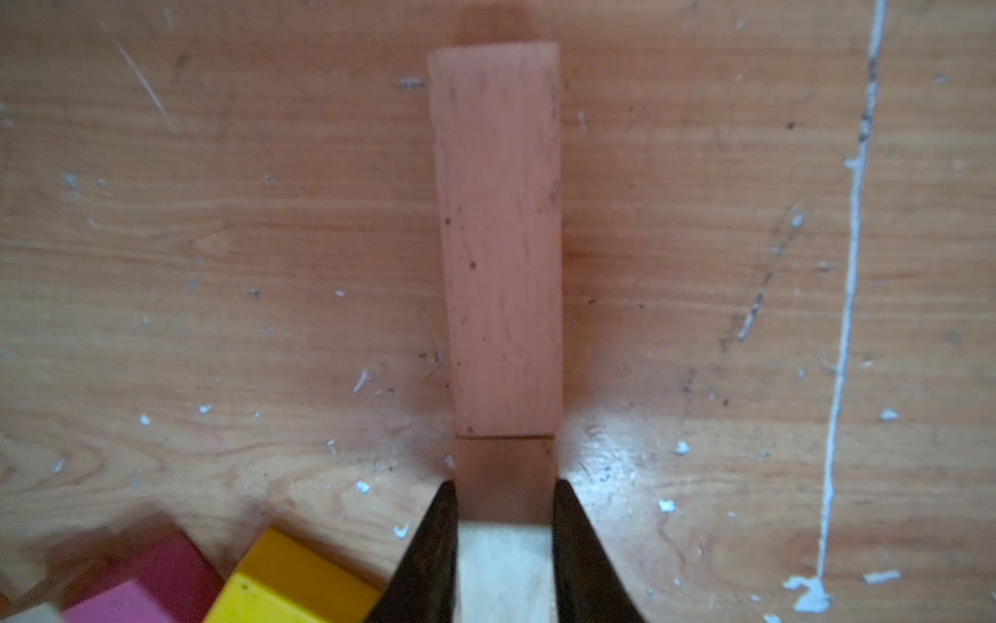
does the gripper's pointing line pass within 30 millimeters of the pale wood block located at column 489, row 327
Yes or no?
no
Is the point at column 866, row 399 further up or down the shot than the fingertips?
up
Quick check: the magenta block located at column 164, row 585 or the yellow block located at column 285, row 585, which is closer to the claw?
yellow block
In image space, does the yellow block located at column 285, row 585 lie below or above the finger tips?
below
